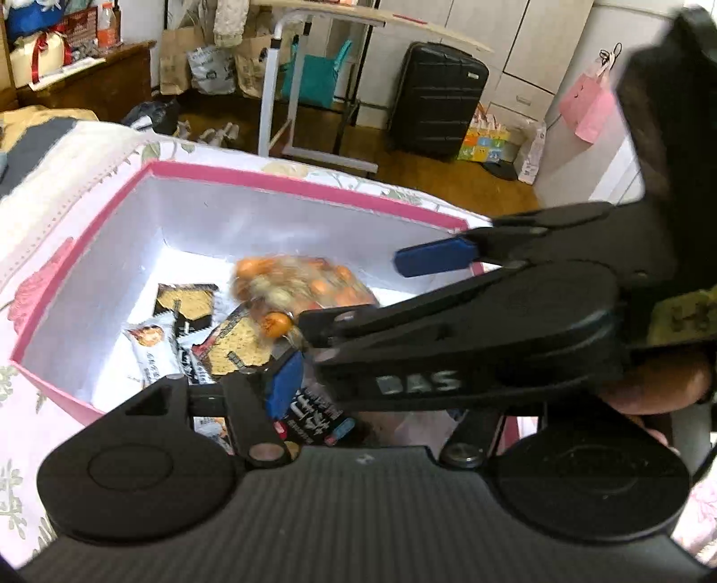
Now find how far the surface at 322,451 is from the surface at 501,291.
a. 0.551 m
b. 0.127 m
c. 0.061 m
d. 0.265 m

c

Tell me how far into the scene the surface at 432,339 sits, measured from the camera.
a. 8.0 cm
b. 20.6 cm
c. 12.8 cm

a

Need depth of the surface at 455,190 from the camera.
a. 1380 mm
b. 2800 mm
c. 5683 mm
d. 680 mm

a

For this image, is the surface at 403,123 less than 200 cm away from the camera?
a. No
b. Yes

b

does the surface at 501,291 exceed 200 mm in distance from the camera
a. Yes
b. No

b

